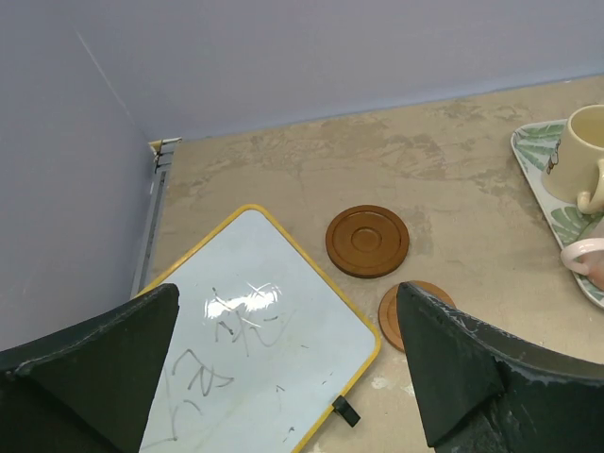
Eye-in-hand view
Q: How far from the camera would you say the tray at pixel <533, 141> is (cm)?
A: 54.3 centimeters.
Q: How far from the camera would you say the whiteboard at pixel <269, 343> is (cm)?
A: 35.9 centimeters.
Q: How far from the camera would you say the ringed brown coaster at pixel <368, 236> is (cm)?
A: 49.3 centimeters.
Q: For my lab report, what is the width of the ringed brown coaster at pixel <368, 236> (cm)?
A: Something like 10.8 centimeters.
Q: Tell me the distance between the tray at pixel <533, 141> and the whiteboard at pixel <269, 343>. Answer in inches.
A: About 19.1 inches apart.
